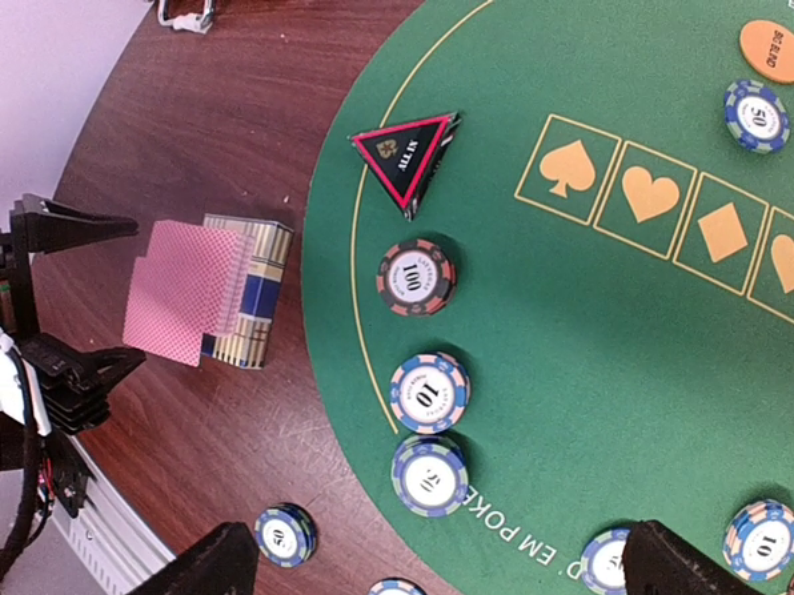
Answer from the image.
[request] Reading the image from its top edge downward, does the red-black triangular marker at (410,152) come before the orange disc at (773,51)?
[reply] no
[request] If the wrist camera were remounted upside down, on which side of the gripper would the orange disc at (773,51) show up in its photos, left or right?
[reply] left
[request] The arm nudges the orange disc at (773,51) directly toward the red-black triangular marker at (410,152). In which image direction does the orange disc at (773,51) move, right or left?
[reply] left
